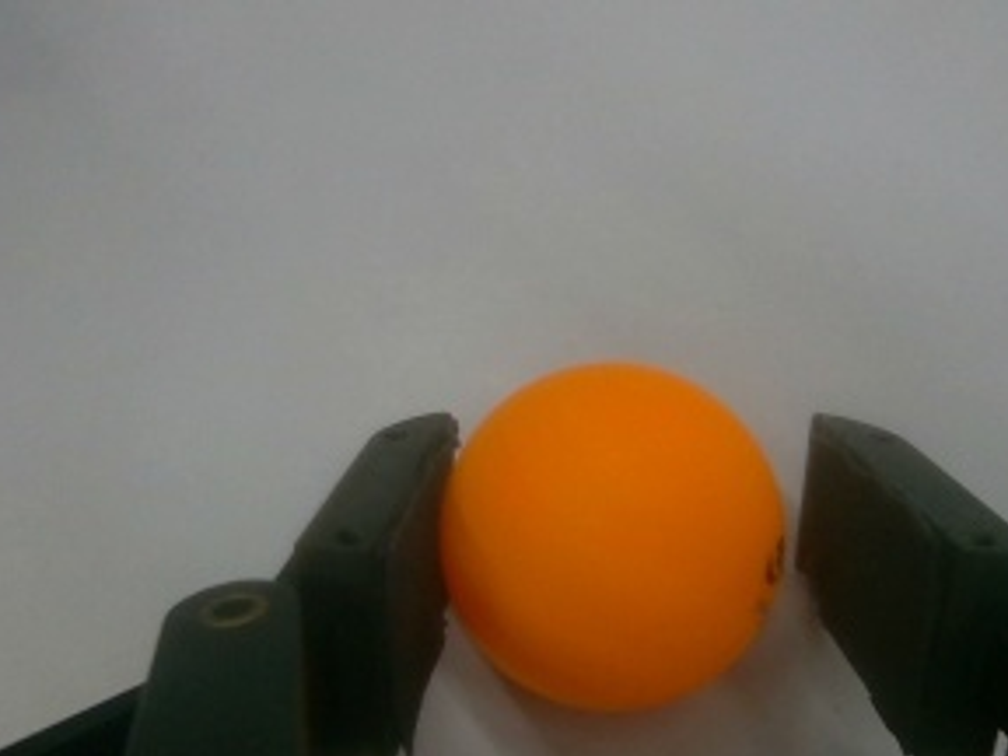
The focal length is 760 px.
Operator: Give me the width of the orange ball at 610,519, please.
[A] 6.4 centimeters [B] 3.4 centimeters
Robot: B
